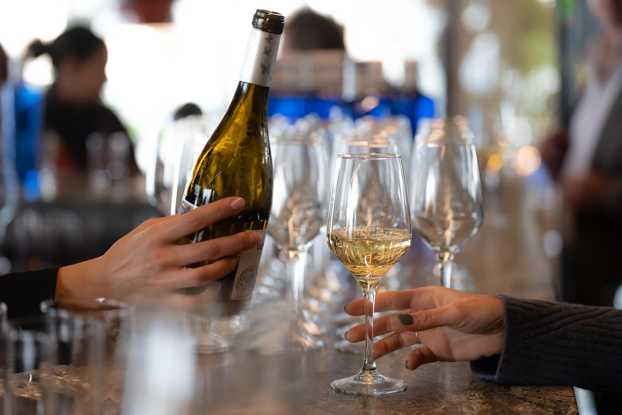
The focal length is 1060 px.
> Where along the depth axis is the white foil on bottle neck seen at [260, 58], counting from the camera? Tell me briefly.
Maybe 98.8 centimetres.
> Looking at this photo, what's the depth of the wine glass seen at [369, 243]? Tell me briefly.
Depth: 90.4 centimetres.
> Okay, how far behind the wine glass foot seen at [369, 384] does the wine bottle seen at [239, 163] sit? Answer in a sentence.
The wine bottle seen at [239, 163] is 18.7 centimetres farther back.
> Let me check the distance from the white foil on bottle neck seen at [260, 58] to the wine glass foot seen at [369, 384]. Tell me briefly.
Roughly 31.7 centimetres in a straight line.
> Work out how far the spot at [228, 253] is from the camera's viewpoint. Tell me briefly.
Somewhere near 94.2 centimetres.
